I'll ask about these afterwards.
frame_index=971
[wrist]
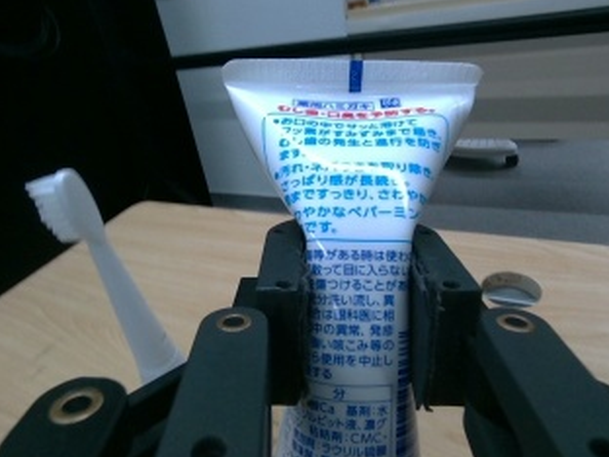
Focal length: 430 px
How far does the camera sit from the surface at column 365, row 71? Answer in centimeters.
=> 9.3cm
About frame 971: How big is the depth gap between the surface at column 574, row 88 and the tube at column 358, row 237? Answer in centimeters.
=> 102.8cm
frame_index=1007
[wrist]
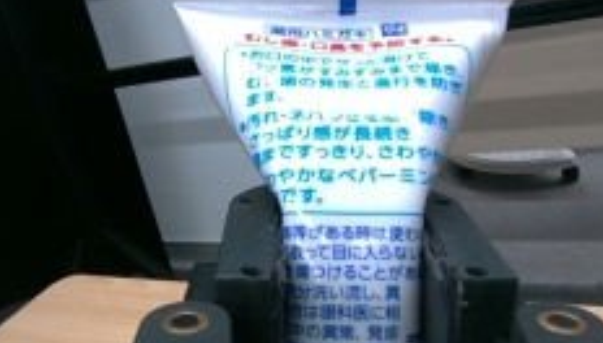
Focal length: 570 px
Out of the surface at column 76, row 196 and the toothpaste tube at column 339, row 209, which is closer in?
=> The toothpaste tube at column 339, row 209
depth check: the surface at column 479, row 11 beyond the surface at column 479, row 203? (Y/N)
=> N
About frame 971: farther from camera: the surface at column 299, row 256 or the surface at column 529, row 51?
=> The surface at column 529, row 51
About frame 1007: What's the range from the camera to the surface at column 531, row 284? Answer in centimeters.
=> 132.6cm
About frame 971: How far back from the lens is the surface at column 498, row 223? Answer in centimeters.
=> 141.1cm
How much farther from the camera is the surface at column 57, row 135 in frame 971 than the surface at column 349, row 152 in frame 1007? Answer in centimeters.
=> 125.8cm
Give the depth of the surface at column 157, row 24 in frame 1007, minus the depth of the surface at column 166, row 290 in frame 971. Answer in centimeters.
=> 114.3cm
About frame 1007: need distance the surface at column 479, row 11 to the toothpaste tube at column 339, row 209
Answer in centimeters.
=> 4.1cm
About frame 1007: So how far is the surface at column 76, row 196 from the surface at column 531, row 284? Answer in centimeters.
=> 116.9cm
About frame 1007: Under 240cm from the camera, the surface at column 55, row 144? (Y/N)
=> Y
